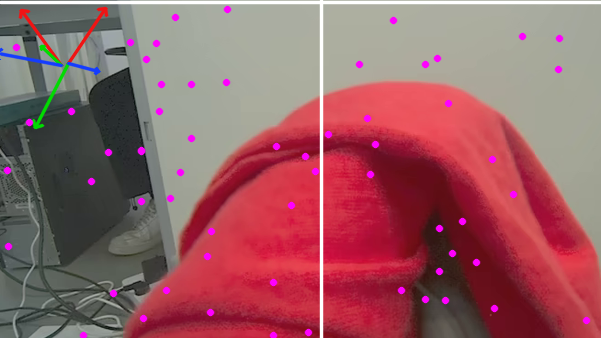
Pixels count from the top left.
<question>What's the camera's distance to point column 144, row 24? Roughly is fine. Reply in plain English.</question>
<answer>The picture puts point column 144, row 24 at a depth of 30in.</answer>
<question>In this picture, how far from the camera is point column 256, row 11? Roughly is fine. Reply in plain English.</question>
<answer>Point column 256, row 11 has a depth from the camera of 27in.</answer>
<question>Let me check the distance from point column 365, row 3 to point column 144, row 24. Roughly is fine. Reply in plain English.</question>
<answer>The direct distance between point column 365, row 3 and point column 144, row 24 works out to 15in.</answer>
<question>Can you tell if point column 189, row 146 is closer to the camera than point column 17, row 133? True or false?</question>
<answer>true</answer>
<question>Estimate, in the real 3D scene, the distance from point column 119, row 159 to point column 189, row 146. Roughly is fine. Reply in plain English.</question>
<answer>Point column 119, row 159 and point column 189, row 146 sit about 27in from each other.</answer>
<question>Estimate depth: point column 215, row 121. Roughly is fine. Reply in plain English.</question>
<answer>Seen from the camera, point column 215, row 121 lies at a depth of 31in.</answer>
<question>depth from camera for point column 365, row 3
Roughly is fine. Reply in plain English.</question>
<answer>Point column 365, row 3 has a depth from the camera of 25in.</answer>
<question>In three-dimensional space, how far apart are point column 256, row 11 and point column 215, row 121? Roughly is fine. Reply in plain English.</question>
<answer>A straight line from point column 256, row 11 to point column 215, row 121 would be 8in long.</answer>
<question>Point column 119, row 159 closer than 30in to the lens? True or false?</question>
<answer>false</answer>
